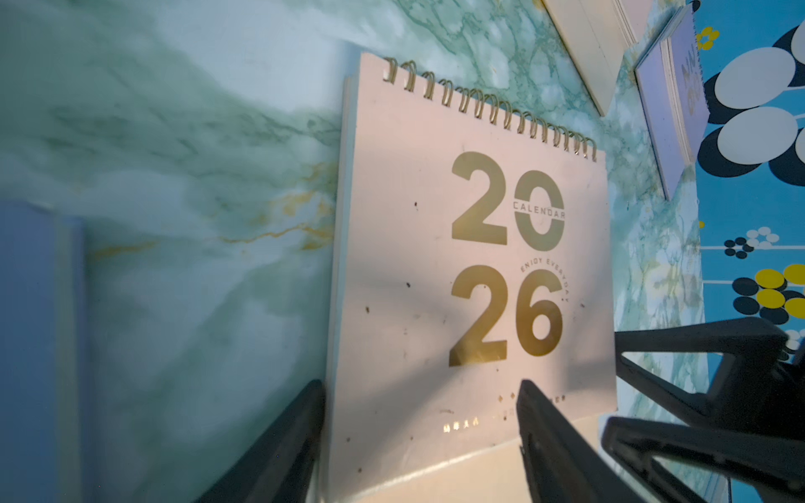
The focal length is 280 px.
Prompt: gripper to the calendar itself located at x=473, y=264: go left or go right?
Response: right

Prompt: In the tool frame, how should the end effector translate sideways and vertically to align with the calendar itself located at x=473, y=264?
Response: right: 2.5 cm; up: 2.4 cm

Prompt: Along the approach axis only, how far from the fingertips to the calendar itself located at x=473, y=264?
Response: 3.9 cm

